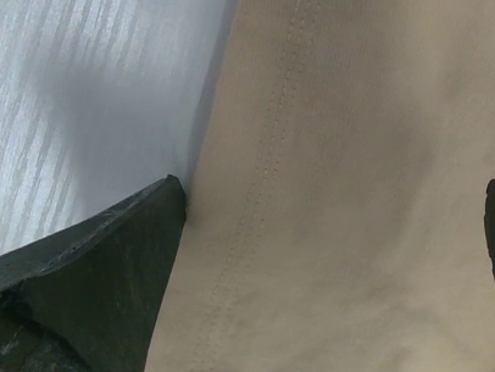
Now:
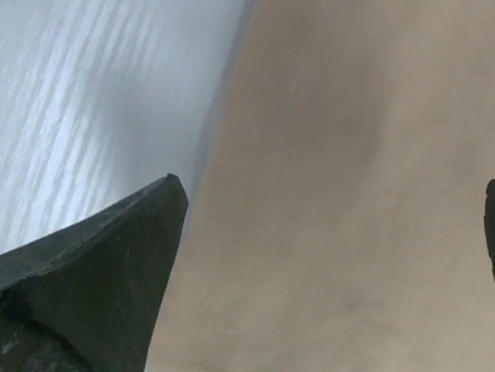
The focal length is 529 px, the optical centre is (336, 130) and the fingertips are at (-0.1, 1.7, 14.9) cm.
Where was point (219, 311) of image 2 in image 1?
[228, 308]
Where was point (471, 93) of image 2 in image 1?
out of view
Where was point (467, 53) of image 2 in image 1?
out of view
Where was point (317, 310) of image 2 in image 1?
[343, 299]
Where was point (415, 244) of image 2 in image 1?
[452, 219]
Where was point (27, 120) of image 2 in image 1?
out of view
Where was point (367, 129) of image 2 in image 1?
[397, 86]
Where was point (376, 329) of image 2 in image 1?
[409, 317]
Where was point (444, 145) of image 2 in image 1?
[486, 103]
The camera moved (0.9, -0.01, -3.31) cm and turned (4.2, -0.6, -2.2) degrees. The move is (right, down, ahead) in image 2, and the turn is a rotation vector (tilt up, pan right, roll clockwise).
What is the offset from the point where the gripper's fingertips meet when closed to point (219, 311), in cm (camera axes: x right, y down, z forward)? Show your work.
Same point in image 1: (228, 308)
Lens distortion: small
Corrected for the turn = (228, 308) rotated by (-4.2, 0.6, 2.2) degrees = (223, 348)
Disparity in y = 348 - 311 = 37 px
Pixels from centre = 348 - 130 = 218 px
Depth = (focal length * move down - pixels from centre * move ahead) / disparity = (529 * (-0.01) - 218 * (-3.31)) / 37 = (-5.29 - (-721.58)) / 37 = 716.29 / 37 = 19.4 cm
Right of the camera = (x - centre x) * depth / focal length = (219 - 336) * 19.4 / 529 = -4.3 cm
Down from the camera = (y - centre y) * depth / focal length = (311 - 130) * 19.4 / 529 = 6.6 cm
Offset = (right, down, depth) - fingertips = (-4.3, 6.6, 19.4) - (-0.1, 1.7, 14.9) = (-4.2, 4.9, 4.5) cm
Would closing now pinch that exact spot? no
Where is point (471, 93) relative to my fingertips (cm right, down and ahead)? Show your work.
Same point in image 1: out of view, so can't triangulate
Depth by eye ≈ 20.4 cm
Right of the camera = (x - centre x) * depth / focal length = (471 - 336) * 20.4 / 529 = 5.2 cm
Down from the camera = (y - centre y) * depth / focal length = (93 - 130) * 20.4 / 529 = -1.4 cm
Offset = (right, down, depth) - fingertips = (5.2, -1.4, 20.4) - (-0.1, 1.7, 14.9) = (5.3, -3.1, 5.5) cm
Would closing now pinch that exact spot? no
